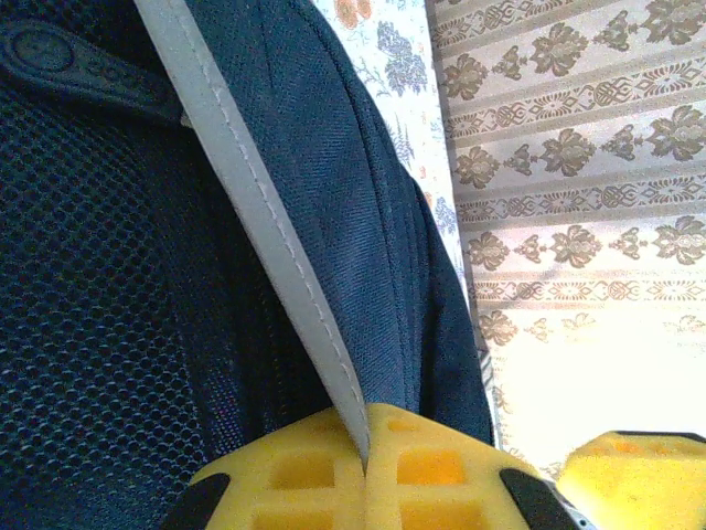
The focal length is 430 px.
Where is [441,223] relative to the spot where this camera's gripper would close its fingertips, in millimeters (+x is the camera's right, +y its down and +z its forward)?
(122, -96, 535)

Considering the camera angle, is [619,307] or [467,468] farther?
[619,307]

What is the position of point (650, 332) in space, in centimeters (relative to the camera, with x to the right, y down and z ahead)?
(43.2, 9.9, 62.6)

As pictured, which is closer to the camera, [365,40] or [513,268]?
[365,40]

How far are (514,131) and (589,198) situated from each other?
0.483 ft

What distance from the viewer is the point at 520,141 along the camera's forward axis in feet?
2.13

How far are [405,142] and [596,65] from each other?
11.17 inches

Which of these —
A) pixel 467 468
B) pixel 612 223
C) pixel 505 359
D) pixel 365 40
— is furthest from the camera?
pixel 505 359

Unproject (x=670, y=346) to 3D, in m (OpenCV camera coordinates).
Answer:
(0.455, 0.117, 0.617)

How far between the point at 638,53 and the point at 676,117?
95 mm

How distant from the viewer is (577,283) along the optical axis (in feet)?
2.17

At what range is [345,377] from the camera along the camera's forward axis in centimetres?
7.2

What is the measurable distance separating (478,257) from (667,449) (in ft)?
1.91

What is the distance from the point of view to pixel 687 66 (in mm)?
522

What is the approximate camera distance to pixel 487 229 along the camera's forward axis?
71.5 cm

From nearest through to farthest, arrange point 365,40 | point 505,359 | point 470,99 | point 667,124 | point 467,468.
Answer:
point 467,468, point 365,40, point 667,124, point 470,99, point 505,359

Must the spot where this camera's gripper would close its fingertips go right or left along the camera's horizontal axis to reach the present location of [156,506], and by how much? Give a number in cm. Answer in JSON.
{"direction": "left", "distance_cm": 4.2}

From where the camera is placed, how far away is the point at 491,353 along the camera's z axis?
2.540 ft

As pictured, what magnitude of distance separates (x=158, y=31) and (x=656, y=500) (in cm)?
21.3

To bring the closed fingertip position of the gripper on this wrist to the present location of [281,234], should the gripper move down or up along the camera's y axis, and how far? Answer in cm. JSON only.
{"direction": "up", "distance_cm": 3.9}

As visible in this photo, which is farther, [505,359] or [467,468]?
[505,359]

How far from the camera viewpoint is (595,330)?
2.187ft

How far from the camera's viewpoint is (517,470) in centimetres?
6.3

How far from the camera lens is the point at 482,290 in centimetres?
75.0

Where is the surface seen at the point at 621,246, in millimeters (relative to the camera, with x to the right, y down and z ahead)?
(382, -27, 615)

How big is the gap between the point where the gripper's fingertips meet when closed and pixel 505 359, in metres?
0.73

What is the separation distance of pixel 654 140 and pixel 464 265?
32.6 cm
